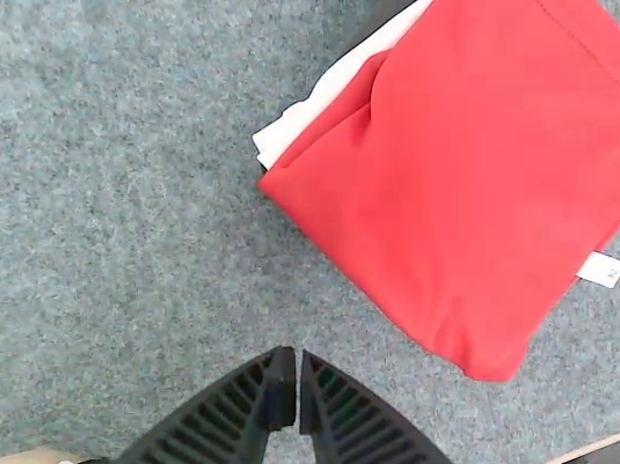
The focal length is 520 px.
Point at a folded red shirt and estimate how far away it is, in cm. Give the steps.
Pixel: (482, 174)
Edges: (356, 283), (616, 23)
Size in pixels = √((616 - 356)² + (283 - 23)²) = 368 px
Real size ≈ 16.8 cm
Distance = focal length × real size / size in pixels = 520 × 16.8 / 368 = 23.7 cm
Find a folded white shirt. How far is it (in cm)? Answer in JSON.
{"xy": [308, 110], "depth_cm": 24.4}
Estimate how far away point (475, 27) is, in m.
0.23
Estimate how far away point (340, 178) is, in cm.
22.7
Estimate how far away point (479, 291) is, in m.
0.24
